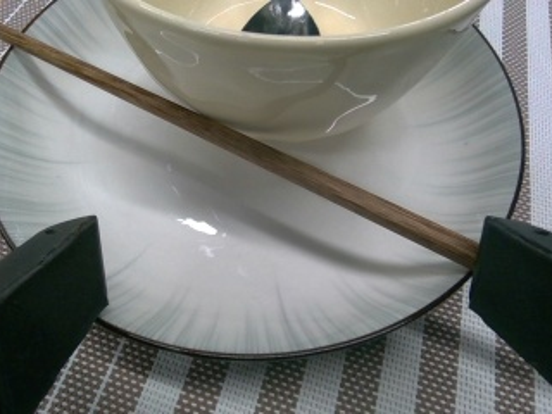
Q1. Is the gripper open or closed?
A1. The gripper is open, with its two dark jaws spread wide apart.

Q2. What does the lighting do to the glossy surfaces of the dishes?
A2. It leaves bright white reflections.

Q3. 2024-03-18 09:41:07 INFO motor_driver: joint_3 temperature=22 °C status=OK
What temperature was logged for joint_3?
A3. The logged temperature for joint_3 was 22 °C.

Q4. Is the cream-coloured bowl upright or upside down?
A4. The bowl is upright.

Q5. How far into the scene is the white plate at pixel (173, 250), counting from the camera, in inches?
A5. 4.8 inches

